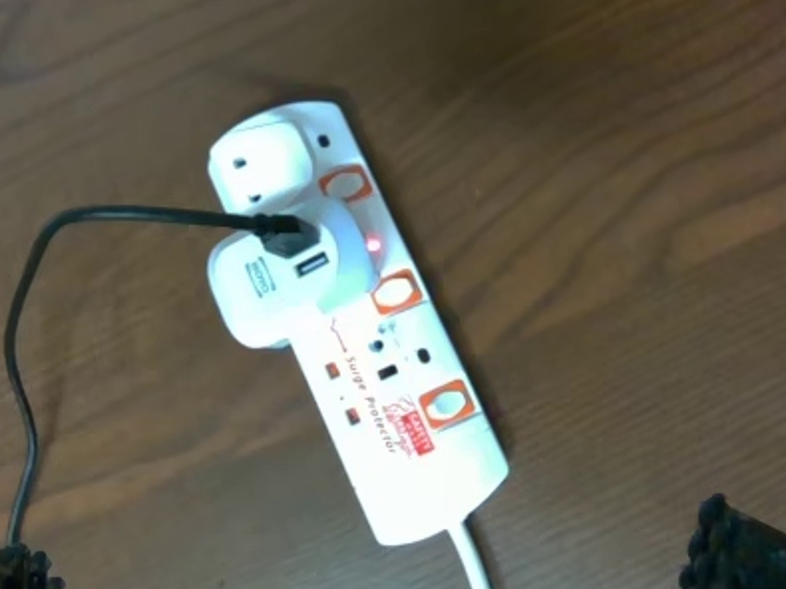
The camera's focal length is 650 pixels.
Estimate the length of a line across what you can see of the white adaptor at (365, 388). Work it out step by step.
Real size ≈ 20.4 cm
Endpoints: (240, 125), (434, 534)
Apparent size = √((434 - 240)² + (534 - 125)²) = 453 px
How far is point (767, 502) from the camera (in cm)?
27.0
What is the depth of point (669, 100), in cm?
28.8
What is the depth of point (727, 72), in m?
0.284
